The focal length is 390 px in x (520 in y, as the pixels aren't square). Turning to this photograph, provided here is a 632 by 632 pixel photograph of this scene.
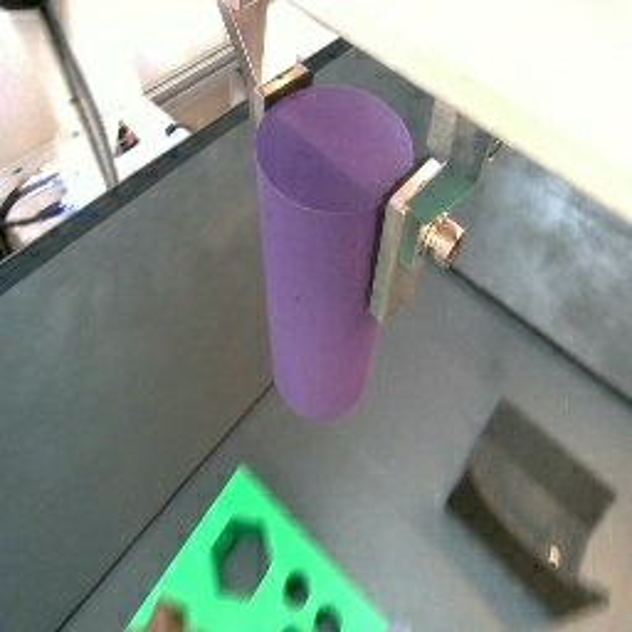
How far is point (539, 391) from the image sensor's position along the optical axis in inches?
18.19

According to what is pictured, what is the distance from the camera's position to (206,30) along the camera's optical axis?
91.4 cm

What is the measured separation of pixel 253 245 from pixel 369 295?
0.311m

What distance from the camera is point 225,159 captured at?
16.69 inches

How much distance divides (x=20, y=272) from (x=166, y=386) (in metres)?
0.146

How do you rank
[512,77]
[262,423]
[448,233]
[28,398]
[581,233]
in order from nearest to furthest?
[512,77] < [448,233] < [28,398] < [262,423] < [581,233]

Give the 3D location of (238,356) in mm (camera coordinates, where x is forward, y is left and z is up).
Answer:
(436, 79, -32)

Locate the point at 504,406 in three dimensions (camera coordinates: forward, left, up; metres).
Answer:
(0.416, -0.212, -0.071)

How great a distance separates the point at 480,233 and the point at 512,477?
0.248m

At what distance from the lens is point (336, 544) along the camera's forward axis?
1.256 ft

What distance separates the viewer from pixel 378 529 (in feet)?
1.278

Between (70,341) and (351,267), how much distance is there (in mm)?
314

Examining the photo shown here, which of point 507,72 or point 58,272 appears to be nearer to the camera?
point 507,72

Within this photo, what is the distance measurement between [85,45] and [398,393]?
46.3cm

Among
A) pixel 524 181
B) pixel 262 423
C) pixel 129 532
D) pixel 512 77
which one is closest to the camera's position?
pixel 512 77

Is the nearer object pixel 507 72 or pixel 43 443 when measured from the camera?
pixel 507 72

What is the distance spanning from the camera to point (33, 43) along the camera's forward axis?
1.359 ft

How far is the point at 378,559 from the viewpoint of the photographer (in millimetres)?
376

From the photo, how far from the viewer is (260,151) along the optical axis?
13.2 cm

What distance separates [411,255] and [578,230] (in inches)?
18.52

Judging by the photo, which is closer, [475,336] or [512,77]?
[512,77]

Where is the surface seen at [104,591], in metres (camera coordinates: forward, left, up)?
(0.363, 0.193, -0.194)

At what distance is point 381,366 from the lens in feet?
1.574
